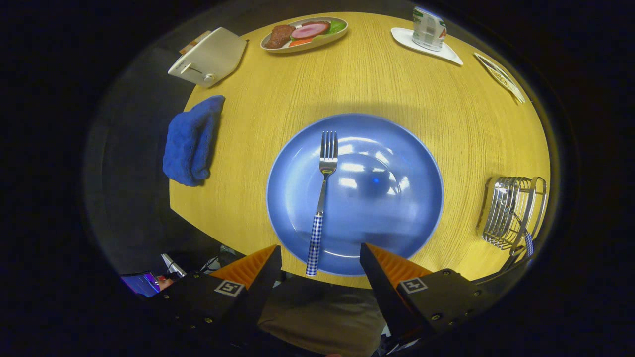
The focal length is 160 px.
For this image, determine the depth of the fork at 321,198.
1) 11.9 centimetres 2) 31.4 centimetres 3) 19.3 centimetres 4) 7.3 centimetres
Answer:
3)
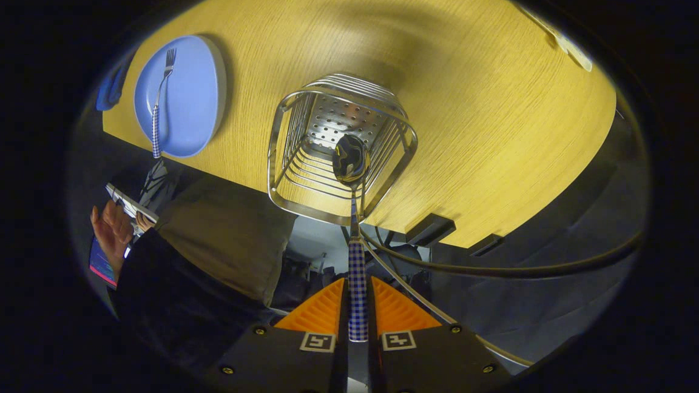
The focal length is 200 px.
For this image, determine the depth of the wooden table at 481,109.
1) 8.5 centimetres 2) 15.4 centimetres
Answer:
2)
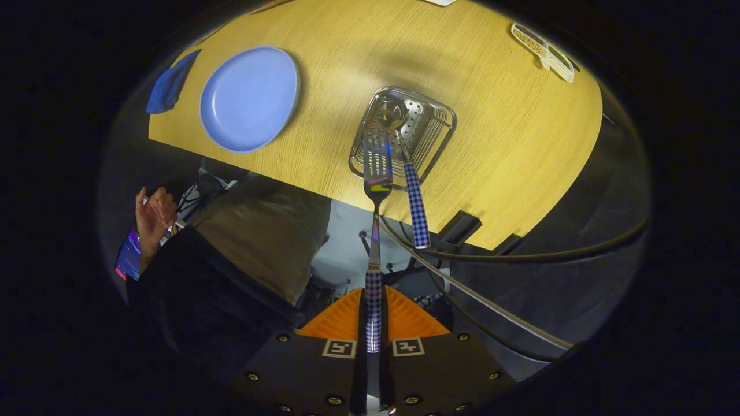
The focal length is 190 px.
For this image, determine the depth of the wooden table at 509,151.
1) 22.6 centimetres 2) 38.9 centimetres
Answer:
1)
